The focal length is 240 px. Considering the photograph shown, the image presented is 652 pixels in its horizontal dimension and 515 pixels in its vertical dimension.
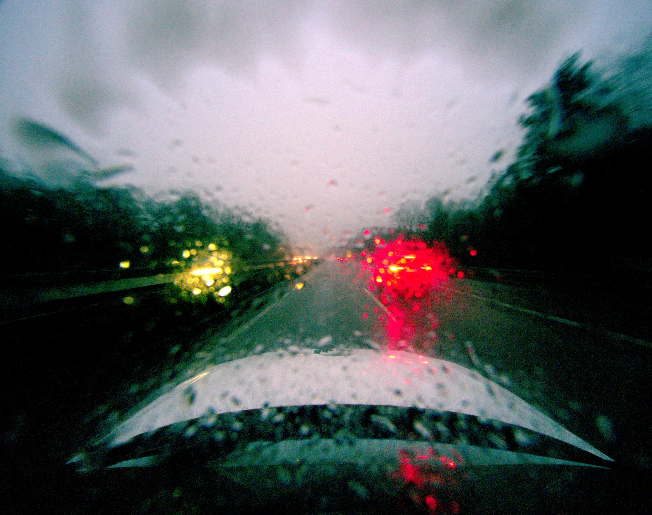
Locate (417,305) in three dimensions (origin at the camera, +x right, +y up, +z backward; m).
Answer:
(3.05, -1.69, -8.52)

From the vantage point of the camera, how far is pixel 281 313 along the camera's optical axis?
683 cm

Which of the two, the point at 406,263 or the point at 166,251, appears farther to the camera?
the point at 166,251

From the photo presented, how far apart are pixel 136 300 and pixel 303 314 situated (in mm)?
3602

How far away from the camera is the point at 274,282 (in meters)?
13.3

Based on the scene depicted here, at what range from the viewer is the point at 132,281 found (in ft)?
15.7

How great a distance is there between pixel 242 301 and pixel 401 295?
5.63 m

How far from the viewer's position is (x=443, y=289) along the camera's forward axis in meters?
8.85

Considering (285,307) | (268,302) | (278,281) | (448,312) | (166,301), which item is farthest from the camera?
(278,281)

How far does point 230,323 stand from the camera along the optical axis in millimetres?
5825

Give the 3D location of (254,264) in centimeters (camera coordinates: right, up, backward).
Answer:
(-383, -42, -1224)

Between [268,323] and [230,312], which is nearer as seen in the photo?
[268,323]

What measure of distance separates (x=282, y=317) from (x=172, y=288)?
8.65 ft

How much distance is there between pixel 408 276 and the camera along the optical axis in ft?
29.5

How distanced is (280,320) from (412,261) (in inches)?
211

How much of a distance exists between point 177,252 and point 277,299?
4532cm

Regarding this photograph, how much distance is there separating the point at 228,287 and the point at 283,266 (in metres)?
10.7

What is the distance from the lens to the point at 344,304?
321 inches

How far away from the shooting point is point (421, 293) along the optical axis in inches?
346

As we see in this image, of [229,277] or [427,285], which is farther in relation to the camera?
[229,277]

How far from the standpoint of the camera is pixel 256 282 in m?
13.3

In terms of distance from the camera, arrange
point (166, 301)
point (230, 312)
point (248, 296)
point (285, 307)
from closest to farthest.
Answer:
point (166, 301) → point (230, 312) → point (285, 307) → point (248, 296)

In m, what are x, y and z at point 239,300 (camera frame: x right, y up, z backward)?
(-3.00, -1.47, -8.07)
